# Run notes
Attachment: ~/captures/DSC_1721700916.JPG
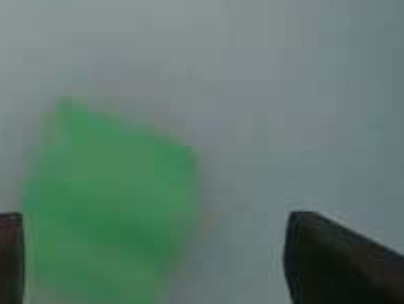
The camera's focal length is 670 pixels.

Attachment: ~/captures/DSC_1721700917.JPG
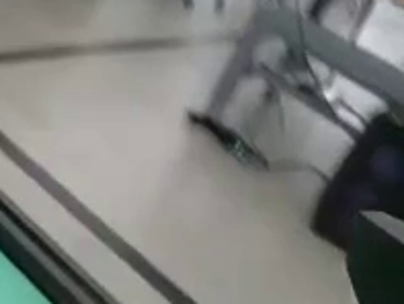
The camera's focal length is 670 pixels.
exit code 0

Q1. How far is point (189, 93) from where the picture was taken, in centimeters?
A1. 290.9 cm, roughly.

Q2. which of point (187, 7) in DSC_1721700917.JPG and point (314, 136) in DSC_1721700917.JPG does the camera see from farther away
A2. Point (187, 7) in DSC_1721700917.JPG.

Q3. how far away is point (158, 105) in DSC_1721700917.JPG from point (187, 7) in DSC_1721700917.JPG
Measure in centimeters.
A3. Somewhere around 138.9 cm.

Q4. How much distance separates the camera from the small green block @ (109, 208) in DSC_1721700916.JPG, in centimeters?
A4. It's roughly 14.1 cm from the lens.

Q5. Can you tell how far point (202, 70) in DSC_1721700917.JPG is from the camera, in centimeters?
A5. Close to 317.6 cm.

